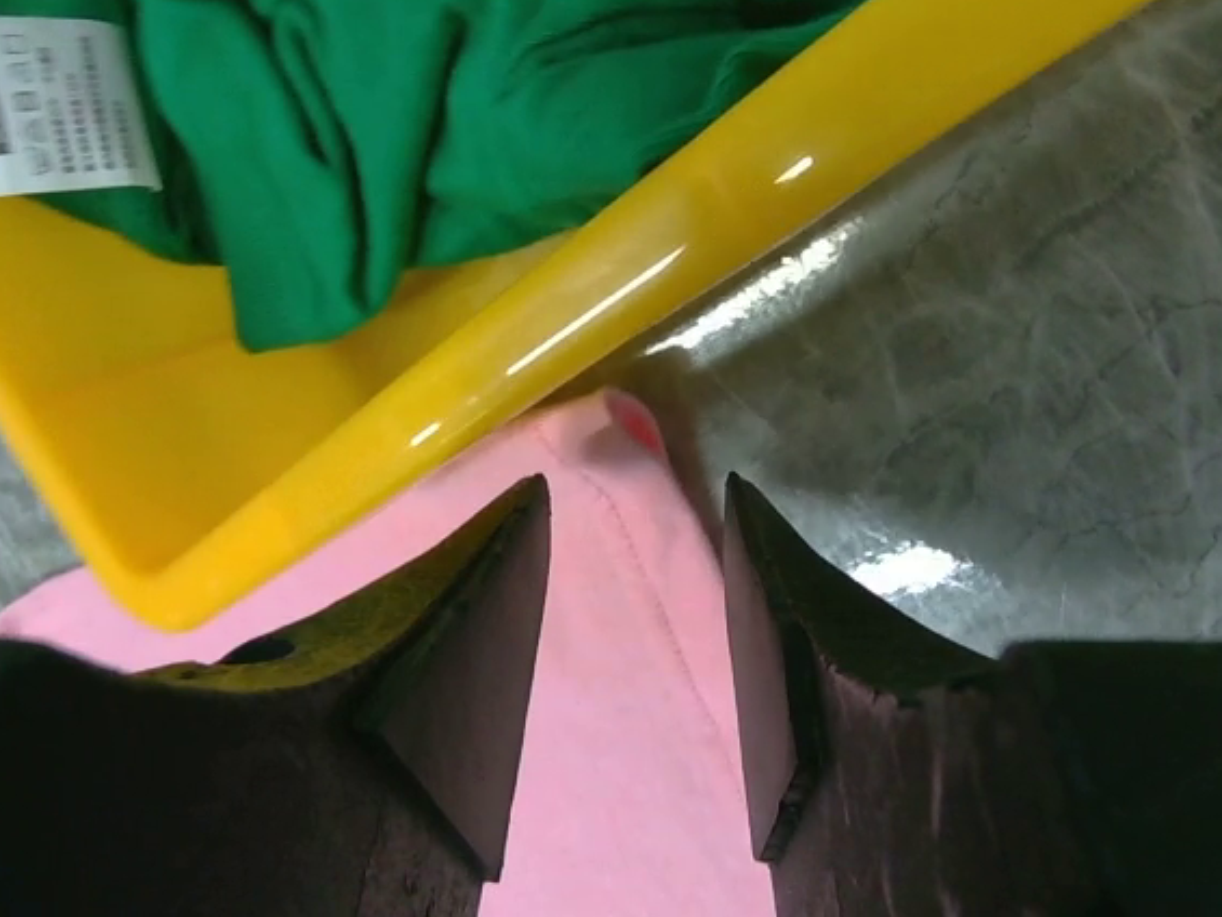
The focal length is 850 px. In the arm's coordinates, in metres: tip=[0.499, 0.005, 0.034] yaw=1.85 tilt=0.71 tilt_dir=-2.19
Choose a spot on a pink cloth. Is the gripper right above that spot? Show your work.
Pink cloth: at (630, 812)
Where the gripper would land: (677, 467)
Gap right in the image ≈ -0.014 m
Gap up in the image ≈ -0.095 m
Image right, in the arm's axes = (cos(yaw), sin(yaw)) = (cos(1.85), sin(1.85)) = (-0.276, 0.961)
Image up, in the arm's axes = (-sin(yaw), cos(yaw)) = (-0.961, -0.276)
Move = gap right × image right + gap up × image up = -0.014 × (-0.276, 0.961) + (-0.095) × (-0.961, -0.276) = (0.095, 0.013) m
New position = tip + move = (0.499, 0.005) + (0.095, 0.013) = (0.594, 0.018) m
Distance to move = √(0.095² + 0.013²) = 0.096 m
Lined up (within 0.02 m)? 0.096 ≥ 0.02, so no
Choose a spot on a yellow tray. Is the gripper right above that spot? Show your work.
Yellow tray: at (193, 463)
Where the gripper would land: (677, 467)
Gap right in the image ≈ -0.082 m
Gap up in the image ≈ 0.001 m
Image right, in the arm's axes = (cos(yaw), sin(yaw)) = (cos(1.85), sin(1.85)) = (-0.276, 0.961)
Image up, in the arm's axes = (-sin(yaw), cos(yaw)) = (-0.961, -0.276)
Move = gap right × image right + gap up × image up = -0.082 × (-0.276, 0.961) + 0.001 × (-0.961, -0.276) = (0.022, -0.079) m
New position = tip + move = (0.499, 0.005) + (0.022, -0.079) = (0.521, -0.074) m
Distance to move = √(0.022² + (-0.079)²) = 0.082 m
Lined up (within 0.02 m)? 0.082 ≥ 0.02, so no
